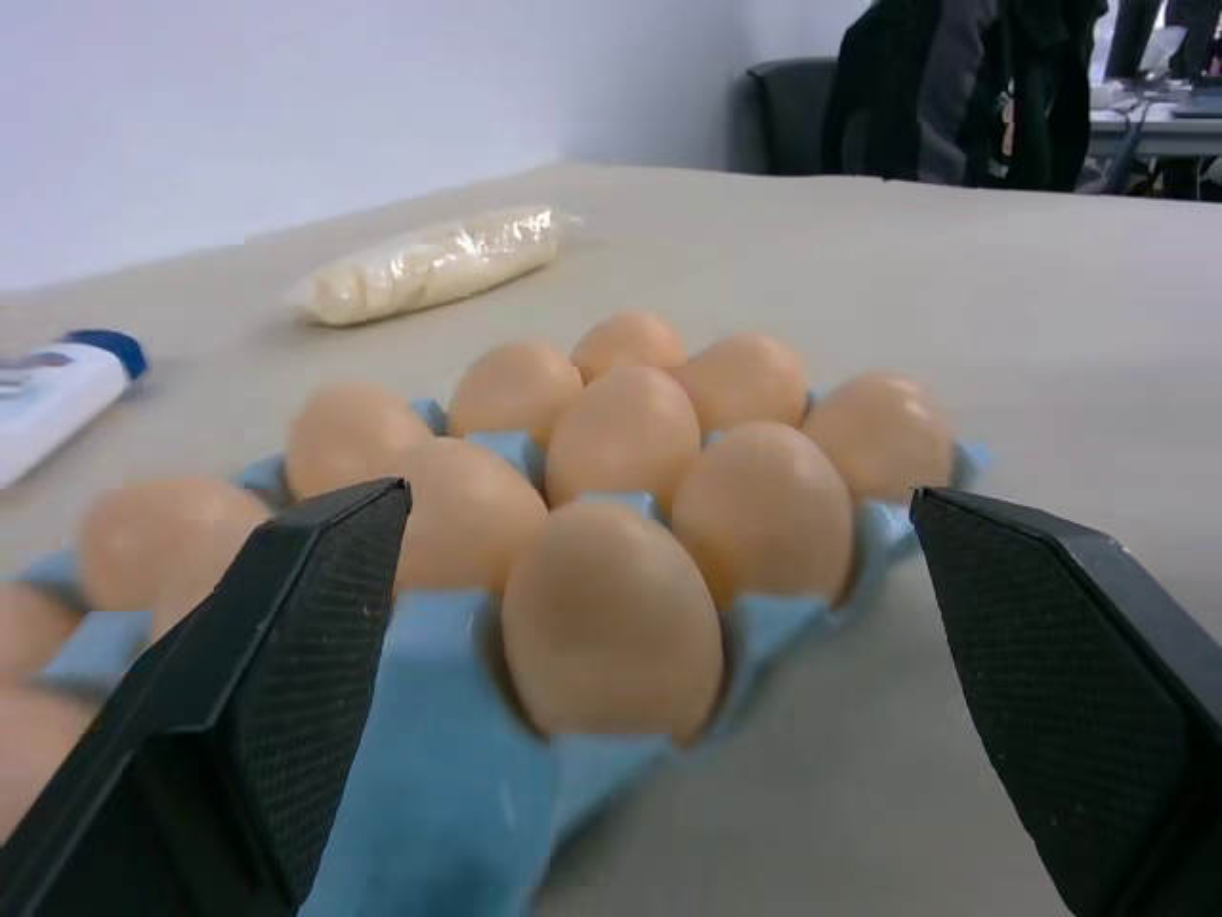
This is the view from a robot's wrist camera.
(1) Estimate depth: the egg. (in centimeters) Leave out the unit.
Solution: 13.4
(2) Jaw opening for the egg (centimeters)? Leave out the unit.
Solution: 4.2
